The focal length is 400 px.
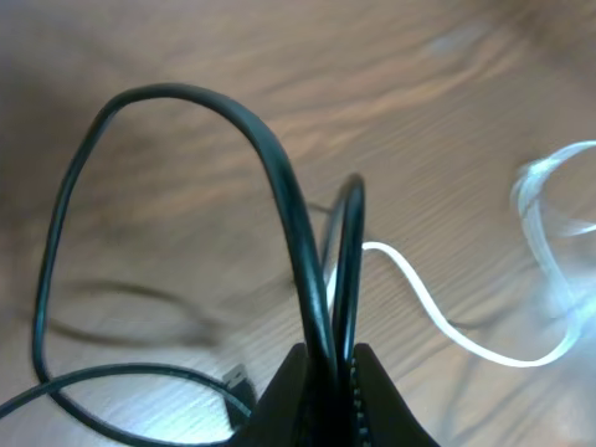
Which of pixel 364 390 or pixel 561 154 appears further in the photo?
pixel 561 154

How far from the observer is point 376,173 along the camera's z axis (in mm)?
306

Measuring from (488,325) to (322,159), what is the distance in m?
0.19

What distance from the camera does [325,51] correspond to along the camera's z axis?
0.31m

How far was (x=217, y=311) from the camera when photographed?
9.63 inches

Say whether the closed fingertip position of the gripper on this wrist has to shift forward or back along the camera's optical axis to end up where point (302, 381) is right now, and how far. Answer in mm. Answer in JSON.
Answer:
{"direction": "back", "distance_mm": 21}

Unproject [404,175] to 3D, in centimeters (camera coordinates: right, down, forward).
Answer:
(8.5, -3.8, 31.5)

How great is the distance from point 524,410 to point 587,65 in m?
0.40

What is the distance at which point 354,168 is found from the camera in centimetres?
29.9

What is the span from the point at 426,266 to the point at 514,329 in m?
0.10

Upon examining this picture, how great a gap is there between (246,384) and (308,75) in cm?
21.8

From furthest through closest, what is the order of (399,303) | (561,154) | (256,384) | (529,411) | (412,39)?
1. (561,154)
2. (412,39)
3. (529,411)
4. (399,303)
5. (256,384)

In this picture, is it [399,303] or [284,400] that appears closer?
[284,400]

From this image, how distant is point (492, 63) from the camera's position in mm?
382

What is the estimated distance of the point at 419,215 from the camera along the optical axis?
0.31 meters

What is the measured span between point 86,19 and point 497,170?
334mm

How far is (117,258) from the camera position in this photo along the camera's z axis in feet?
0.76

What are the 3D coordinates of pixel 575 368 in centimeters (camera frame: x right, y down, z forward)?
(25.1, 13.1, 34.2)

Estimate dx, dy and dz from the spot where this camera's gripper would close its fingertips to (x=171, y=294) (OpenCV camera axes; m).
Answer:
(-0.079, 0.007, 0.143)

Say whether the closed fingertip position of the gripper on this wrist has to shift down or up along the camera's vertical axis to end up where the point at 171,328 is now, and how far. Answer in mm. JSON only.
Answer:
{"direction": "down", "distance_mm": 25}

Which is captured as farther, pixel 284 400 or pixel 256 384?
pixel 256 384

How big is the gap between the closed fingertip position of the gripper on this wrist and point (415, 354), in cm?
21.6

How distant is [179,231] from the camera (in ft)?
0.81

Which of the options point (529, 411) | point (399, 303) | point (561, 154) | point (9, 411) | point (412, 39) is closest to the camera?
point (9, 411)

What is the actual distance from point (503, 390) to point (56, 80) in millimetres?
376

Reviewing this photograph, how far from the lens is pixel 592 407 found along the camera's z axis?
0.34 meters

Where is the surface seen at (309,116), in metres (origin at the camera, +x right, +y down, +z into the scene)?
(0.009, -0.078, 0.294)
